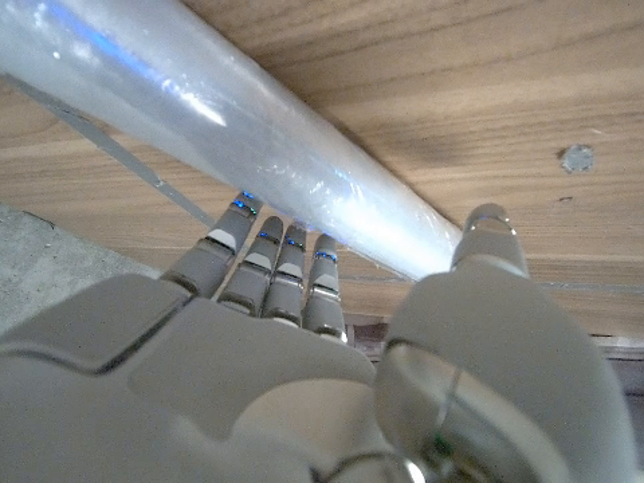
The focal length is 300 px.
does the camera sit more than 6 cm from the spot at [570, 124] Yes
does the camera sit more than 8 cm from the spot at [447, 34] Yes
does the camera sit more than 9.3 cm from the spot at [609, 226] Yes
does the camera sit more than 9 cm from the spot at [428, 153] Yes
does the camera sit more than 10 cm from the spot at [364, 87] Yes
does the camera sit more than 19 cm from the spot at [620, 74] No
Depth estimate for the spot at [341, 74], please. 12.8 cm
